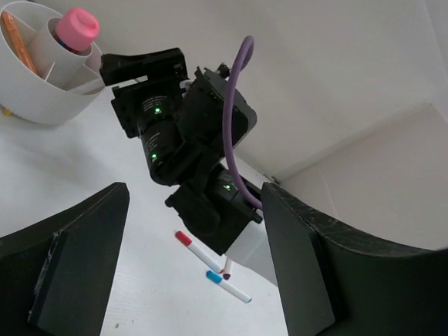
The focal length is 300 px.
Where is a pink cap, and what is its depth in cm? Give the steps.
Location: (77, 29)
Opposite edges: (65, 43), (90, 15)
Size in pixels = sqrt((90 - 65)^2 + (43 - 15)^2) = 38 px
Real size: about 4.7 cm
Depth = focal length * real size / size in pixels = 300 * 4.7 / 38 = 37.1 cm
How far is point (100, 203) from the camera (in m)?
0.11
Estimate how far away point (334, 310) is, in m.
0.07
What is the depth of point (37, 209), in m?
0.36
